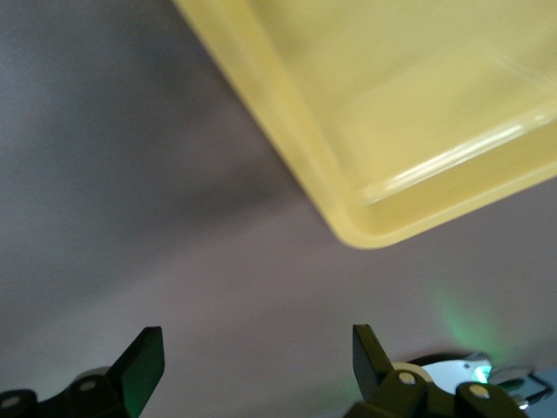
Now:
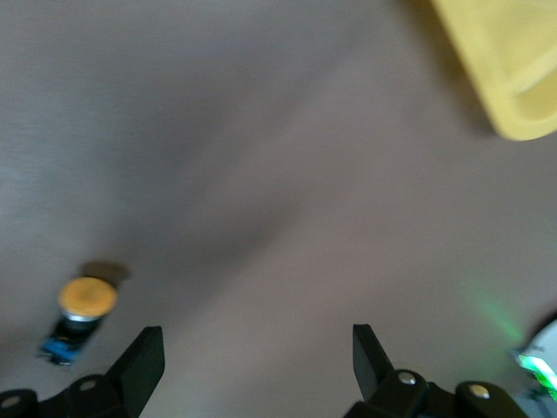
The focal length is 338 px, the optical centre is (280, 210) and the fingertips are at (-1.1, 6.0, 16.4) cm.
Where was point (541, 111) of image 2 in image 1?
[377, 228]
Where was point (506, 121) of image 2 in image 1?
[343, 231]
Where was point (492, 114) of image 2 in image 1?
[331, 227]
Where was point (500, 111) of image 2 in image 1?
[337, 224]
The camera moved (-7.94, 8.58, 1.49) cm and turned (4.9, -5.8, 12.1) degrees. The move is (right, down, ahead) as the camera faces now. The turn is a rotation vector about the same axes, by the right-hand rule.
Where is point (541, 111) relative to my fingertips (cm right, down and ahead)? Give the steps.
Match in image 1: (377, 228)
Lens distortion: small
With the camera's turn undone = (377, 228) rotated by (-4.9, 5.8, -12.1) degrees = (421, 233)
Parallax in y = 233 - 111 = 122 px
Pixels from centre = 233 - 210 = 23 px
Depth = (focal length · move down - pixels from centre · move ahead) / parallax = (338 · 8.58 - 23 · 1.49) / 122 = (2900.04 - 34.27) / 122 = 2865.77 / 122 = 23.5 cm
Right of the camera ≈ 18.4 cm
Down from the camera ≈ -7.0 cm
Offset = (right, down, depth) - fingertips = (18.4, -7.0, 23.5) - (-1.1, 6.0, 16.4) = (19.5, -13.0, 7.1) cm
Between the fingers? no
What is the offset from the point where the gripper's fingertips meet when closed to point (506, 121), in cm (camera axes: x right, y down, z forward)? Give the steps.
Match in image 1: (343, 231)
Lens distortion: small
With the camera's turn undone = (343, 231) rotated by (-4.9, 5.8, -12.1) degrees = (386, 243)
Parallax in y = 243 - 121 = 122 px
Pixels from centre = 243 - 210 = 33 px
Depth = (focal length · move down - pixels from centre · move ahead) / parallax = (338 · 8.58 - 33 · 1.49) / 122 = (2900.04 - 49.17) / 122 = 2850.87 / 122 = 23.4 cm
Right of the camera ≈ 15.8 cm
Down from the camera ≈ -6.2 cm
Offset = (right, down, depth) - fingertips = (15.8, -6.2, 23.4) - (-1.1, 6.0, 16.4) = (16.9, -12.2, 7.0) cm
Between the fingers? no
